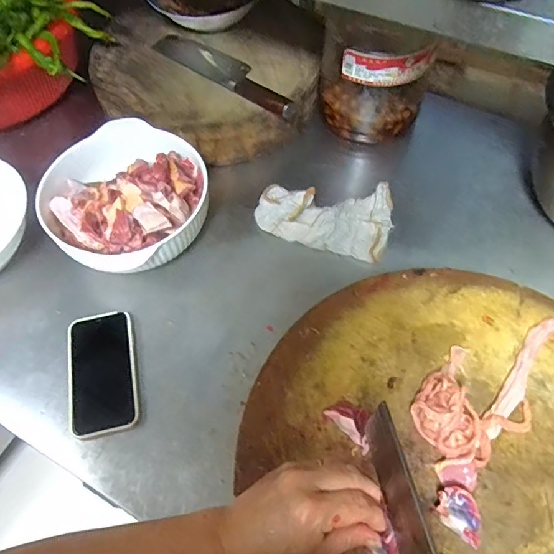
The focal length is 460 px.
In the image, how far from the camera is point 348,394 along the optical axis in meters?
0.44

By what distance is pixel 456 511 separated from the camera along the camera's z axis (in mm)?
377

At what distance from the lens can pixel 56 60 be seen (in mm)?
643

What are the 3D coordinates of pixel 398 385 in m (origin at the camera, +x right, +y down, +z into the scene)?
(0.117, 0.105, 0.444)

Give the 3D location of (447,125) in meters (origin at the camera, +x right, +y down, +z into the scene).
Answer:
(0.303, -0.270, 0.817)

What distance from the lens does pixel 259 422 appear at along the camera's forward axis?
1.388 ft

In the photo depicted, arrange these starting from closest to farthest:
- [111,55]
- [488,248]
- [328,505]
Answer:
[328,505]
[488,248]
[111,55]

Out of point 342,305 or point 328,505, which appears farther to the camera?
point 342,305

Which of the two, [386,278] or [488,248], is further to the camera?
[488,248]

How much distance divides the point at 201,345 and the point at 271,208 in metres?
0.22

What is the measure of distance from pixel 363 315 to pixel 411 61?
14.81 inches

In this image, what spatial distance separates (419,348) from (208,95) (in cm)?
50.2

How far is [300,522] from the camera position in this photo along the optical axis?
1.038 ft

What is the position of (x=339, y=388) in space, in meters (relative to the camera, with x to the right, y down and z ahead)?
(0.060, 0.107, 0.442)

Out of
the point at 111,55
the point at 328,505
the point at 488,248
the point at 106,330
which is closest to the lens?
the point at 328,505

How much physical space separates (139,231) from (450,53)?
2.071 feet

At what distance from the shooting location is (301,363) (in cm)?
45.3

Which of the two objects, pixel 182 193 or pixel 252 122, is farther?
pixel 252 122

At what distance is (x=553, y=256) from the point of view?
26.88 inches

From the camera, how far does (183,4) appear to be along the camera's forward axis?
2.483 feet

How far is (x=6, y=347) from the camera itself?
0.60 meters

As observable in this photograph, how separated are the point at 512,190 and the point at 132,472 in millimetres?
670

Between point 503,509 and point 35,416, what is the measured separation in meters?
0.51
